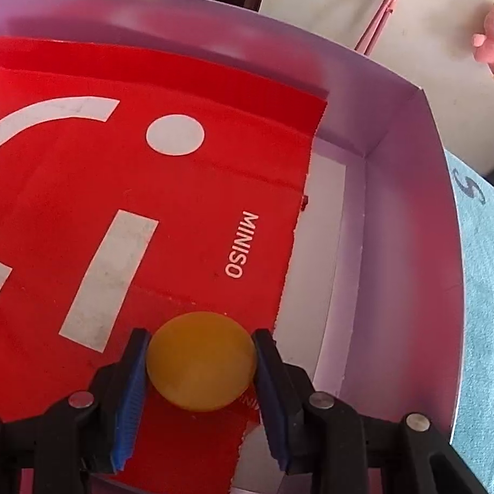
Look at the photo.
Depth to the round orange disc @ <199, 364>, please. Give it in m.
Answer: roughly 0.107 m
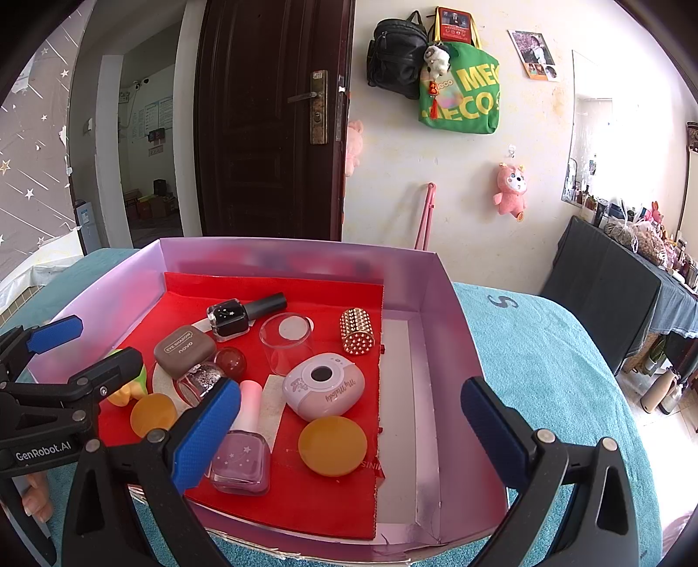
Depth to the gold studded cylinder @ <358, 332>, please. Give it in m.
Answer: roughly 0.202 m
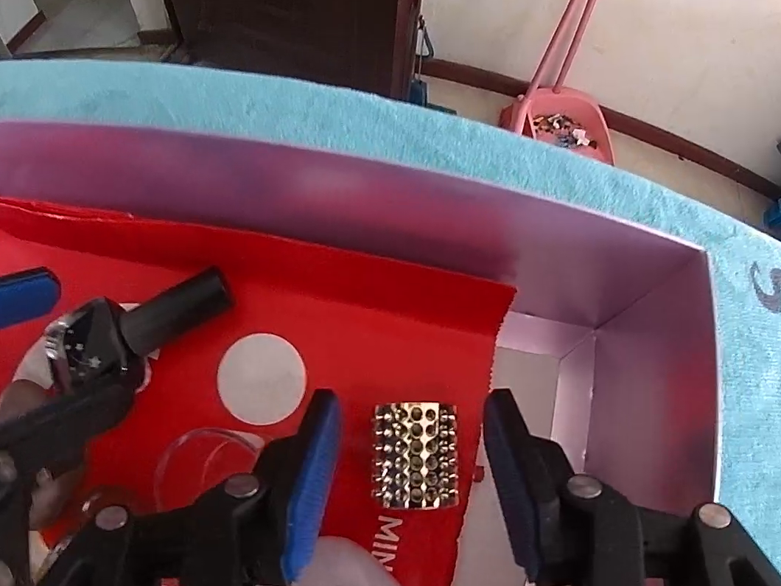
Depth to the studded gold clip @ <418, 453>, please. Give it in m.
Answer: roughly 0.118 m
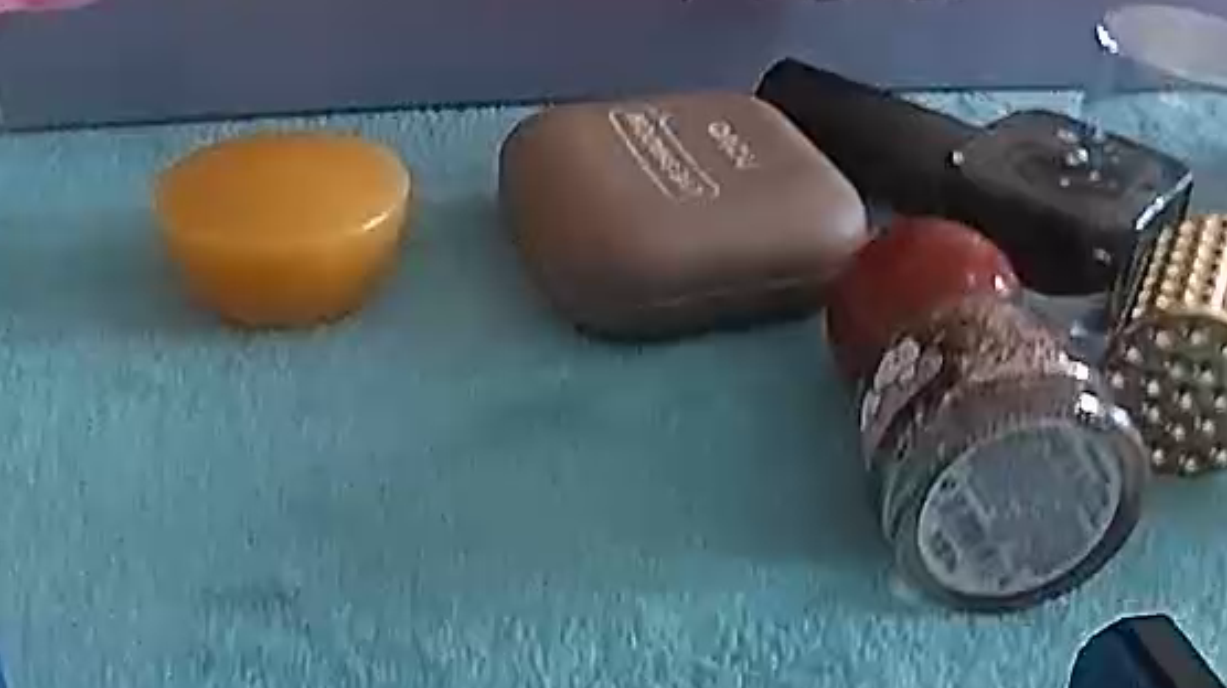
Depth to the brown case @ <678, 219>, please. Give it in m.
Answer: roughly 0.187 m
